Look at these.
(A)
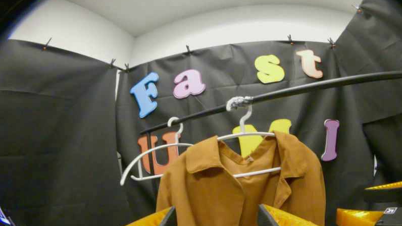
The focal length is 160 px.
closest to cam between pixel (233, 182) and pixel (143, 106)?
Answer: Pixel (233, 182).
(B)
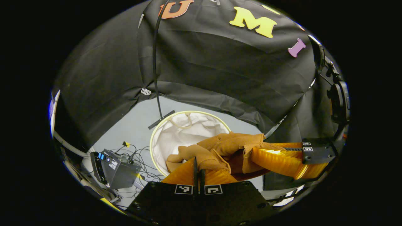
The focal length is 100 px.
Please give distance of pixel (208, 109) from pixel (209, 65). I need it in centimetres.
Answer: Roughly 44.3 cm.
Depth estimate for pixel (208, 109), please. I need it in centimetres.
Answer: Roughly 91.4 cm.
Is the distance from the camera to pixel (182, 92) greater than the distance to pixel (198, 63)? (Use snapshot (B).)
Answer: Yes.
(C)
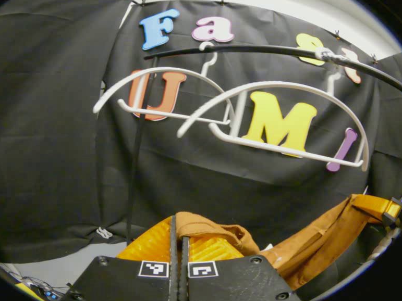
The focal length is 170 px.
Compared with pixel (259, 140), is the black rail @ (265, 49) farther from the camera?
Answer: No.
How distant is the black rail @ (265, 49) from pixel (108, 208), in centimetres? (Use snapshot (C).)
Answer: Roughly 116.4 cm.
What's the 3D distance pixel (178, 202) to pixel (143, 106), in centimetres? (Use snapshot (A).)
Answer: Roughly 95.0 cm.
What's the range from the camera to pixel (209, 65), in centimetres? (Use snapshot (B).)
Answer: Roughly 63.6 cm.
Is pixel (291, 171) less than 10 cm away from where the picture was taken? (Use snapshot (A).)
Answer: No.
